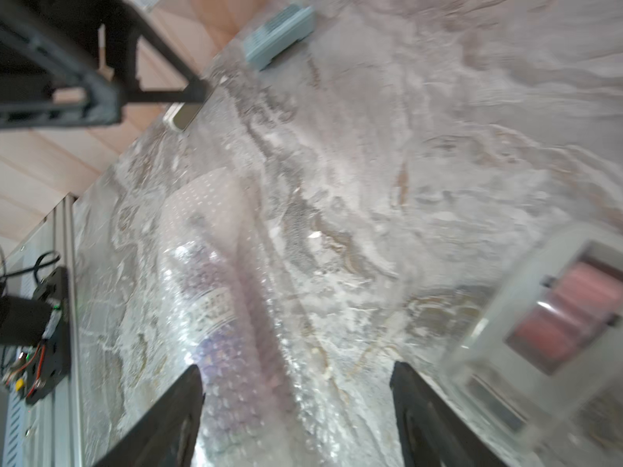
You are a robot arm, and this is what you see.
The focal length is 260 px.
Query: Tell the distance of the fingers tips to the grey tape dispenser at column 560, row 323. I need it in inches.
Result: 5.6
